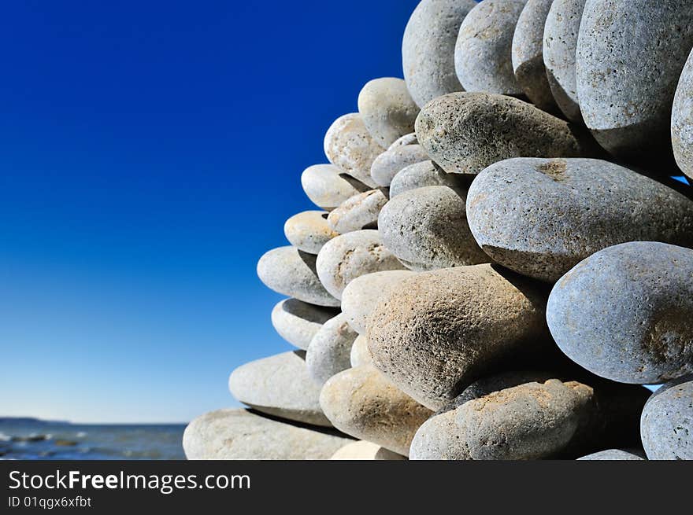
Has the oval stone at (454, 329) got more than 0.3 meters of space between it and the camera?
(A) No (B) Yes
B
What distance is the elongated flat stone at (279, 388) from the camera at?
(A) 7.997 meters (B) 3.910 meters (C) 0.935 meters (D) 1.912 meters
C
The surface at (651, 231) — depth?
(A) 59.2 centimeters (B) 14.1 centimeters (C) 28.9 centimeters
A
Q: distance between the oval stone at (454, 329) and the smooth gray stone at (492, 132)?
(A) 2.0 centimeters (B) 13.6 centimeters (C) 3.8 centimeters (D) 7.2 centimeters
B
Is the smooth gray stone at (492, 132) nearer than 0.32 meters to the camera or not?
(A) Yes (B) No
B
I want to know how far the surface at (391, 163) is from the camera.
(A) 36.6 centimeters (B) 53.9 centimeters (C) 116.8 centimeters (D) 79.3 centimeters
D
